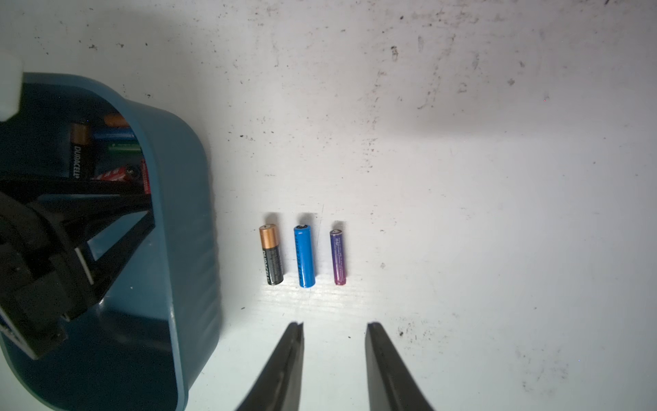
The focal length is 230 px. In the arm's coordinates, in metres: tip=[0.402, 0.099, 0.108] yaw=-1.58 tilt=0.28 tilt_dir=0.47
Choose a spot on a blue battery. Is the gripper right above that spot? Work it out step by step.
Blue battery: pixel (302, 230)
Spot straight below the gripper: (345, 245)
Offset right in the picture ≈ -0.034 m
Offset up in the picture ≈ 0.012 m
Picture right, in the arm's axes = (cos(yaw), sin(yaw)) = (cos(-1.58), sin(-1.58)) = (-0.009, -1.000)
Picture up, in the arm's axes = (-sin(yaw), cos(yaw)) = (1.000, -0.009)
Move = offset right × picture right + offset up × picture up = -0.034 × (-0.009, -1.000) + 0.012 × (1.000, -0.009) = (0.012, 0.034) m
New position = tip + move = (0.402, 0.099) + (0.012, 0.034) = (0.414, 0.133) m
Length of the move = √(0.012² + 0.034²) = 0.036 m
Lined up (within 0.02 m)? 0.036 ≥ 0.02, so no
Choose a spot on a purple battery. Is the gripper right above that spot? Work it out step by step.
Purple battery: pixel (336, 233)
Spot straight below the gripper: (345, 245)
Offset right in the picture ≈ -0.007 m
Offset up in the picture ≈ 0.010 m
Picture right, in the arm's axes = (cos(yaw), sin(yaw)) = (cos(-1.58), sin(-1.58)) = (-0.009, -1.000)
Picture up, in the arm's axes = (-sin(yaw), cos(yaw)) = (1.000, -0.009)
Move = offset right × picture right + offset up × picture up = -0.007 × (-0.009, -1.000) + 0.010 × (1.000, -0.009) = (0.010, 0.007) m
New position = tip + move = (0.402, 0.099) + (0.010, 0.007) = (0.412, 0.106) m
Length of the move = √(0.010² + 0.007²) = 0.012 m
Lined up (within 0.02 m)? 0.012 < 0.02, so yes
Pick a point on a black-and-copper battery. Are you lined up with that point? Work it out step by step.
Black-and-copper battery: pixel (268, 230)
Spot straight below the gripper: (345, 245)
Offset right in the picture ≈ -0.062 m
Offset up in the picture ≈ 0.010 m
Picture right, in the arm's axes = (cos(yaw), sin(yaw)) = (cos(-1.58), sin(-1.58)) = (-0.009, -1.000)
Picture up, in the arm's axes = (-sin(yaw), cos(yaw)) = (1.000, -0.009)
Move = offset right × picture right + offset up × picture up = -0.062 × (-0.009, -1.000) + 0.010 × (1.000, -0.009) = (0.011, 0.062) m
New position = tip + move = (0.402, 0.099) + (0.011, 0.062) = (0.413, 0.161) m
Length of the move = √(0.011² + 0.062²) = 0.063 m
Lined up (within 0.02 m)? 0.063 ≥ 0.02, so no
